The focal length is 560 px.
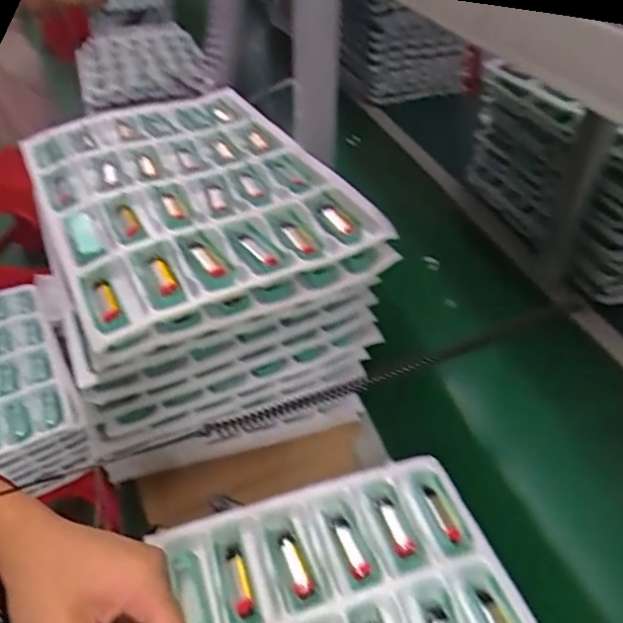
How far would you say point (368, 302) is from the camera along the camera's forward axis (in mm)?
617

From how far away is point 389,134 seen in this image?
131.7cm

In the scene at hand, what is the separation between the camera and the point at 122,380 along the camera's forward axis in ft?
1.783

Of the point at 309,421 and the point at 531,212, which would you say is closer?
the point at 309,421

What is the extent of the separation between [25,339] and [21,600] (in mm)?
864

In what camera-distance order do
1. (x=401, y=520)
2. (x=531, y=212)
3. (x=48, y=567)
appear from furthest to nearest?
(x=531, y=212)
(x=401, y=520)
(x=48, y=567)

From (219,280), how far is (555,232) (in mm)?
710

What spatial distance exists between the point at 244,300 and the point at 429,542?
300mm

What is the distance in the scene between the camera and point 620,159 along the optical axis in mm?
837

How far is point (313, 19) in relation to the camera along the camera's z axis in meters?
0.548

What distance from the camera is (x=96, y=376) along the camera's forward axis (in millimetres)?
506

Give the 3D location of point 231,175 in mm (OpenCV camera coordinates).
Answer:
(-94, -160, 663)

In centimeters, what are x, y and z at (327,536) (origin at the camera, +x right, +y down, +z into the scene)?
(1.6, 22.2, 55.7)

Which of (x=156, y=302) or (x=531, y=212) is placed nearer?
(x=156, y=302)

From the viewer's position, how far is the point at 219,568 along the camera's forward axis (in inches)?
20.95

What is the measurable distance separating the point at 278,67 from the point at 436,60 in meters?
0.706

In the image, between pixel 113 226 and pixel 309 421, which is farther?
pixel 309 421

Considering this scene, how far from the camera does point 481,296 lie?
3.974 feet

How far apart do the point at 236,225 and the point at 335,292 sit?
0.408 feet

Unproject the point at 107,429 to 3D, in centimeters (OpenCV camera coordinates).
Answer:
(-20.4, 11.8, 56.4)

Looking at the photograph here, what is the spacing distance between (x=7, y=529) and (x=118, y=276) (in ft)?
0.886

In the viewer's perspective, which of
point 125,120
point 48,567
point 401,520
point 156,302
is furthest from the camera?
point 125,120

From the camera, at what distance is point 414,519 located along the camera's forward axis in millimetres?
576
